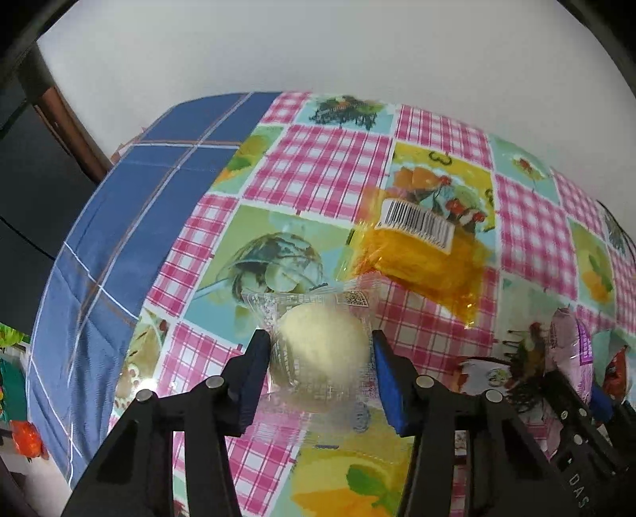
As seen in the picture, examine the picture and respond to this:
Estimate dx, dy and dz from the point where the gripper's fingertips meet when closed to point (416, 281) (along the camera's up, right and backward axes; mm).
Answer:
(29, 67, -25)

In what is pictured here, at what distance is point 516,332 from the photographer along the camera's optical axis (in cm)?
14.7

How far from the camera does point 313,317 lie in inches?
4.51

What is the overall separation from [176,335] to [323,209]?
163 millimetres

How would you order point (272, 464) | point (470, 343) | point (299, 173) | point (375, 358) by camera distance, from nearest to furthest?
point (375, 358)
point (272, 464)
point (470, 343)
point (299, 173)

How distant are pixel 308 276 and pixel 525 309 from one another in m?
0.191

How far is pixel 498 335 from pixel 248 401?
184 mm

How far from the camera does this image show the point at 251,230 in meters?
0.203

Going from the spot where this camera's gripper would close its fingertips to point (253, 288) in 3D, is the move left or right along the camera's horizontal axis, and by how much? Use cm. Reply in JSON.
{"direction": "left", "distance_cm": 4.8}

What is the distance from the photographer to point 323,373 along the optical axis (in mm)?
103

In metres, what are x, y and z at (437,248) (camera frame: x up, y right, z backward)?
(0.015, 0.072, -0.133)

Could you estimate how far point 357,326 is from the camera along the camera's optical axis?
0.374 ft

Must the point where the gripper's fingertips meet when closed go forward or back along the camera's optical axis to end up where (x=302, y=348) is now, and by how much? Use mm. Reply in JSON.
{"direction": "back", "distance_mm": 24}

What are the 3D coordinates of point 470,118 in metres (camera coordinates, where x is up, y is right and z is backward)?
(0.209, 0.208, -0.231)

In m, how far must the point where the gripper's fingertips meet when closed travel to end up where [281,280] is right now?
0.066

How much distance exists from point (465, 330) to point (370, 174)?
6.27 inches

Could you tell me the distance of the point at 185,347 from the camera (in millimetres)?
167

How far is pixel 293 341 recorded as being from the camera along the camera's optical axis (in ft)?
0.356

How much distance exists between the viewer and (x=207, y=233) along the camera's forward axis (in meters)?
0.207

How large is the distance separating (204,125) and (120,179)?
0.164m

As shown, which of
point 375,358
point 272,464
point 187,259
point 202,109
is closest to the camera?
point 375,358

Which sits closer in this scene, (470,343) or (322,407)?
(322,407)

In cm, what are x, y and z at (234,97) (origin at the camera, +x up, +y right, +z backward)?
(30.4, -14.3, -32.4)

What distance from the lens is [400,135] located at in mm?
230

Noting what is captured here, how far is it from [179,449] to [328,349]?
6.19 inches

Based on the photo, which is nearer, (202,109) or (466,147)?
(466,147)
